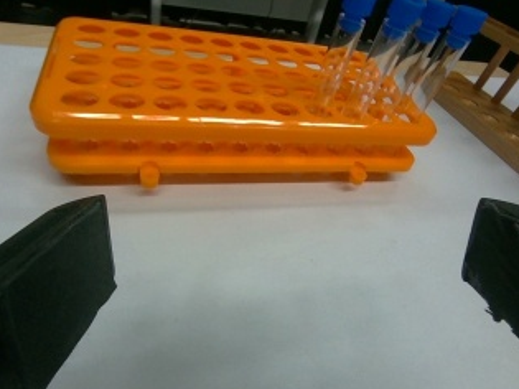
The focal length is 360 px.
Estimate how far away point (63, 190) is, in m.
0.199
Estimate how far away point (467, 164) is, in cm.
31.3
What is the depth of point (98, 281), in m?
0.079
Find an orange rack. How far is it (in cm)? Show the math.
Pixel: (160, 101)
Opposite edges: (35, 93), (431, 139)
Span in pixels = √((431 − 35)² + (139 − 93)²) = 399 px
Actual span ≈ 23.8 cm
Depth = focal length × actual span ÷ span in pixels = 360 × 23.8 ÷ 399 = 21.5 cm
